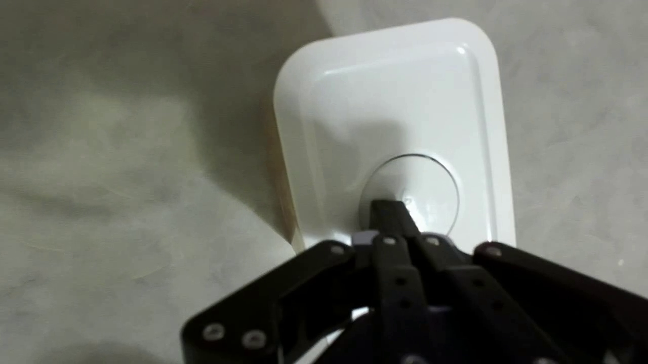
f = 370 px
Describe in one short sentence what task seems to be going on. The gripper seems to be pressing the round button on a white box.
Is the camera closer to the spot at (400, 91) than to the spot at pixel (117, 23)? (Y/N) Y
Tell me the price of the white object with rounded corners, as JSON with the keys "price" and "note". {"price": null, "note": "The price can't be told from the photo."}
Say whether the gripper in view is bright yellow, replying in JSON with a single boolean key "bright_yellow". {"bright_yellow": false}
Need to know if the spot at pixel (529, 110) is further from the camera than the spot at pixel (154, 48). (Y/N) Y
